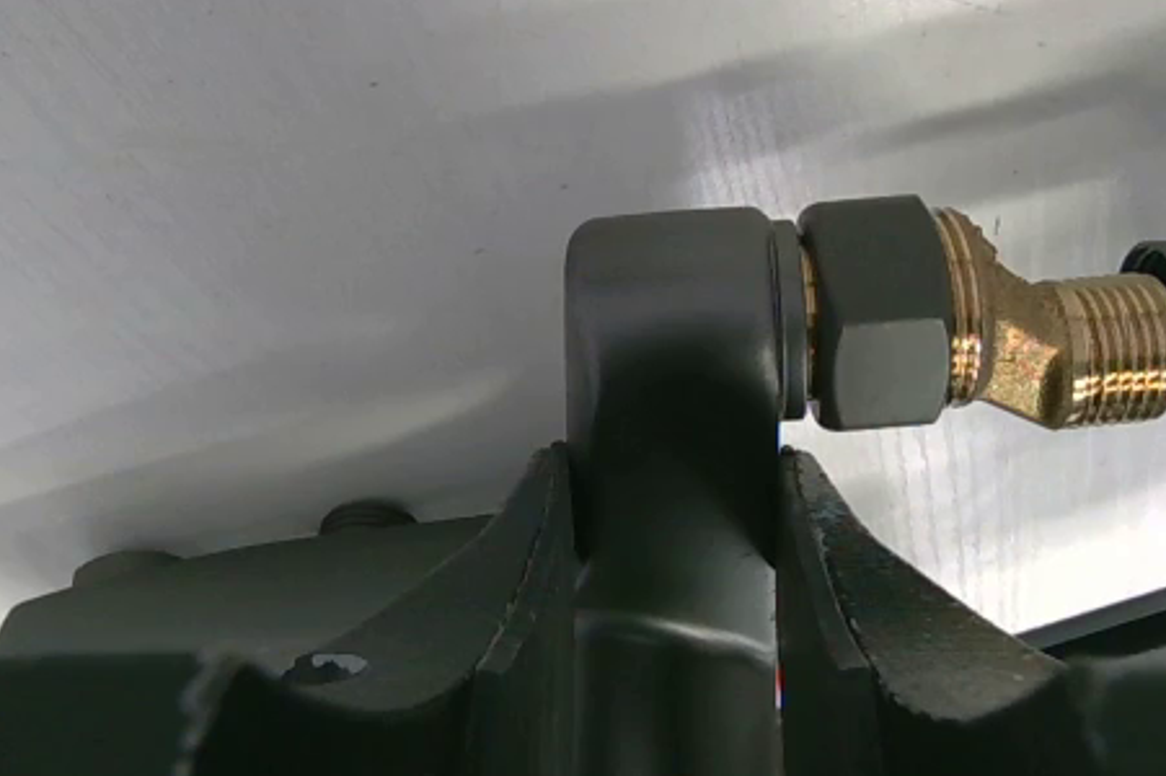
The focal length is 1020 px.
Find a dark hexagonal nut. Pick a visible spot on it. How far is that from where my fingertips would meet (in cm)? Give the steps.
Where the fingertips would meet: at (688, 472), depth ≈ 14.9 cm
Dark hexagonal nut: at (880, 259), depth ≈ 11.7 cm
Ahead = object depth − fingertip depth = 11.7 − 14.9 = -3.2 cm
Right of the fingertips ≈ 2.2 cm
Down from the fingertips ≈ -2.8 cm
Total distance = √(ahead² + right² + down²) = √((-3.2)² + 2.2² + (-2.8)²) = 4.8 cm
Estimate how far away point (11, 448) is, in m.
0.167
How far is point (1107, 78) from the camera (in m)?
0.156
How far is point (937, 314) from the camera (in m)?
0.114
